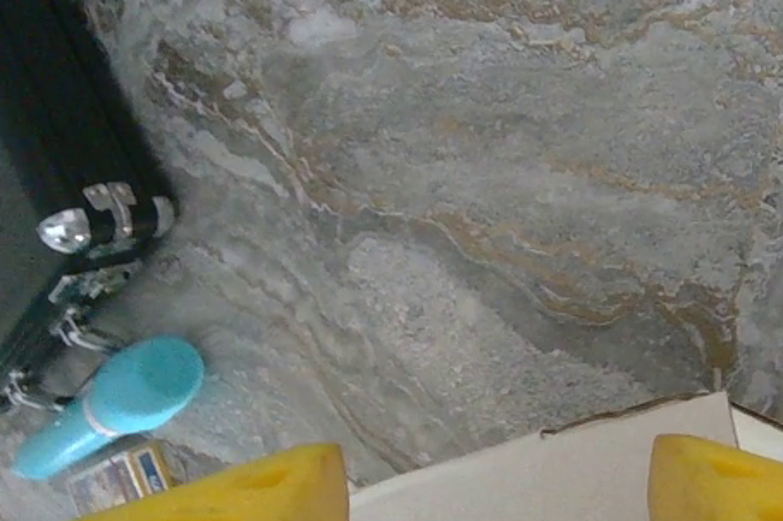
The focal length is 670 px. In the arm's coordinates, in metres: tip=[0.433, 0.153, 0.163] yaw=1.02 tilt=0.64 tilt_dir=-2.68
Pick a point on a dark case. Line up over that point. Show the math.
Dark case: at (54, 195)
Going straight down, the gripper lands at: (735, 278)
Offset right in the image ≈ -0.288 m
Offset up in the image ≈ 0.024 m
Image right, in the arm's axes = (cos(yaw), sin(yaw)) = (cos(1.02), sin(1.02)) = (0.523, 0.852)
Image up, in the arm's axes = (-sin(yaw), cos(yaw)) = (-0.852, 0.523)
Move = offset right · image right + offset up · image up = -0.288 · (0.523, 0.852) + 0.024 · (-0.852, 0.523) = (-0.171, -0.233) m
Goal = tip + move = (0.433, 0.153) + (-0.171, -0.233) = (0.262, -0.080) m
Distance to move = √((-0.171)² + (-0.233)²) = 0.289 m
Lined up to begin with (within 0.02 m)? 0.289 ≥ 0.02, so no
